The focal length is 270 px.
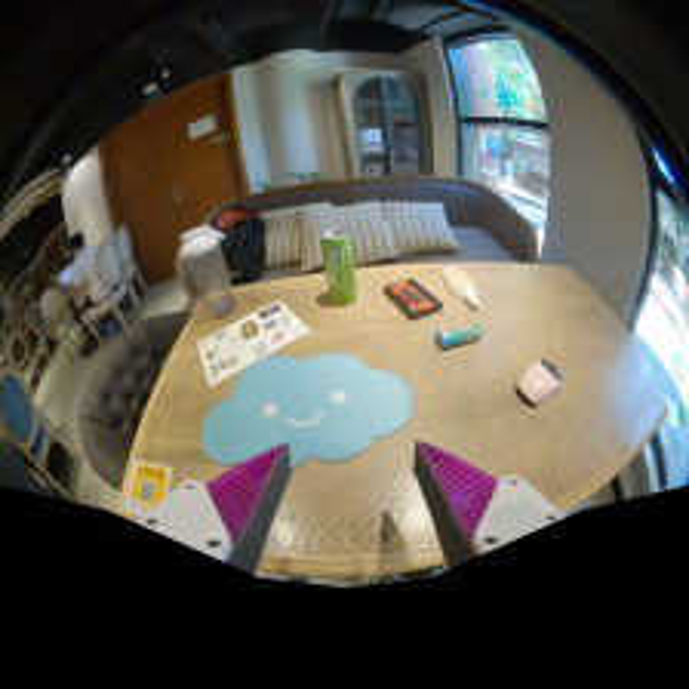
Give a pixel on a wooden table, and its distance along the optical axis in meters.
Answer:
(524, 447), 0.284 meters

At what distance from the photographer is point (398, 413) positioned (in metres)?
0.355

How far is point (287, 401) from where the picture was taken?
39.3cm

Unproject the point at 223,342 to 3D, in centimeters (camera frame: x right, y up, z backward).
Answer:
(-25.3, 0.2, -51.9)

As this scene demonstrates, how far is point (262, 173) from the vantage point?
2376mm

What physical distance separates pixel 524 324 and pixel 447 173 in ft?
7.504

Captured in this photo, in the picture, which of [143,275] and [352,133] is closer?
[352,133]

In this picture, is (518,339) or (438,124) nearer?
(518,339)

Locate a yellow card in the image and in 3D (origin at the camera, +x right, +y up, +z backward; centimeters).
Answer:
[149, 484], at (-30.8, -22.1, -28.8)

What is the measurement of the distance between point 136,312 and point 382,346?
3066mm

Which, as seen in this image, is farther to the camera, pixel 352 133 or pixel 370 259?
pixel 352 133

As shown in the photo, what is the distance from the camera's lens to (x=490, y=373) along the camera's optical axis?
387 millimetres

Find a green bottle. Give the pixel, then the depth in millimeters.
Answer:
[339,269], 508 millimeters

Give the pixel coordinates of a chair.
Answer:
[109, 386]

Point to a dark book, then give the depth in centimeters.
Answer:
[413, 299], 52.9 centimeters

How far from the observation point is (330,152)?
7.605 ft

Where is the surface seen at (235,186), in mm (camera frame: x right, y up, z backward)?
(-1222, 1755, -2436)

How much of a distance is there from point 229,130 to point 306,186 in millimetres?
1825

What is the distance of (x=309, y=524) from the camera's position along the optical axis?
0.838 feet

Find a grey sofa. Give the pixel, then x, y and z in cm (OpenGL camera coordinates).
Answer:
[389, 195], at (25.3, 85.4, -136.9)

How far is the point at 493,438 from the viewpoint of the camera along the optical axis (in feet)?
1.004

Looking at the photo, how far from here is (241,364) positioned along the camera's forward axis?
1.523 ft

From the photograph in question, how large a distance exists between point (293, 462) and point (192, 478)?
0.521 ft
